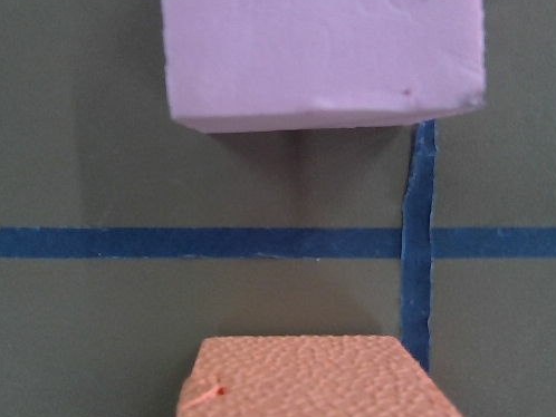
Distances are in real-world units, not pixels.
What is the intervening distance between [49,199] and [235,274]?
0.062 meters

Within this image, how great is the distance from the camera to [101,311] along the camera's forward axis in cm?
16.3

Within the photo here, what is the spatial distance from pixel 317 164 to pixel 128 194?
0.195 ft

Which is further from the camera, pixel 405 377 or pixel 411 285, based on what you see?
pixel 411 285

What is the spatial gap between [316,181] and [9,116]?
96 millimetres

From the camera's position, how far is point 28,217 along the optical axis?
0.525 feet

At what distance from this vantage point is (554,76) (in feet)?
0.528

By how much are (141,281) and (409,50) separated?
0.350ft

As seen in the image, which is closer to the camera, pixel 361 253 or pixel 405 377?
pixel 405 377

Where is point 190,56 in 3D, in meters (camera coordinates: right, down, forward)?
(-0.017, -0.029, 0.099)

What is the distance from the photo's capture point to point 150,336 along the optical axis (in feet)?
0.540

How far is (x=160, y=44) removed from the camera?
156 millimetres

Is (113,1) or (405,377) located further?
(113,1)

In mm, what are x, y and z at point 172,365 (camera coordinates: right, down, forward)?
(-34, 50, 165)

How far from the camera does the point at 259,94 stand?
0.329 feet

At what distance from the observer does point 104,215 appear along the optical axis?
16.1 centimetres

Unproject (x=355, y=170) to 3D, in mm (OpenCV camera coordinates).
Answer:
(24, -12, 162)

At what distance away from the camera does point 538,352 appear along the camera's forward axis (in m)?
0.169

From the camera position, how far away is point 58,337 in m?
0.164
